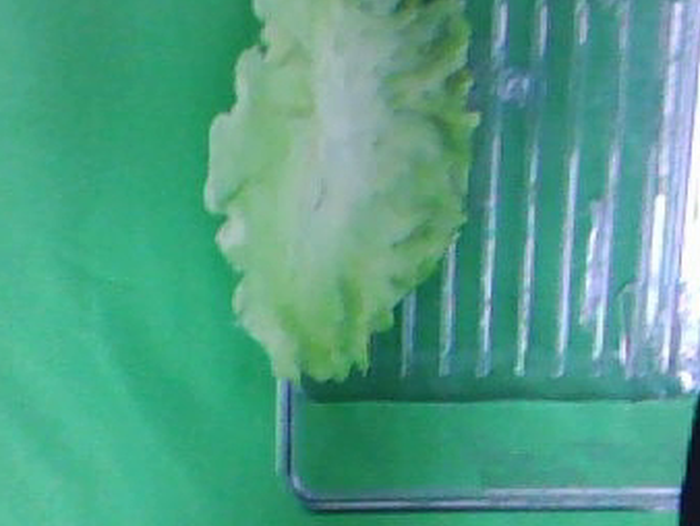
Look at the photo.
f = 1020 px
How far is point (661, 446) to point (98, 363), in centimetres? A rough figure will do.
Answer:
17 cm
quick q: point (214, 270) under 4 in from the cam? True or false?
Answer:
false
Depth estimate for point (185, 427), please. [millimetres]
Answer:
295 mm
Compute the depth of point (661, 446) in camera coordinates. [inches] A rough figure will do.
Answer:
12 in
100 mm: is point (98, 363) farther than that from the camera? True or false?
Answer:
true
